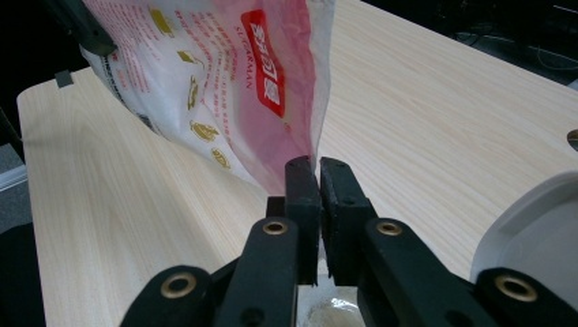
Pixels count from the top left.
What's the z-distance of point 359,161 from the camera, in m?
0.316 meters or so.
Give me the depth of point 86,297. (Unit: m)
Depth: 0.241 meters.
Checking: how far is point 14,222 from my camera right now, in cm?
That's 100.8 centimeters.
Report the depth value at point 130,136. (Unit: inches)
Roughly 14.3 inches from the viewpoint.
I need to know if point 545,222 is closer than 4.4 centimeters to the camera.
no
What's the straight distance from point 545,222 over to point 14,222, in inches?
roughly 54.4 inches
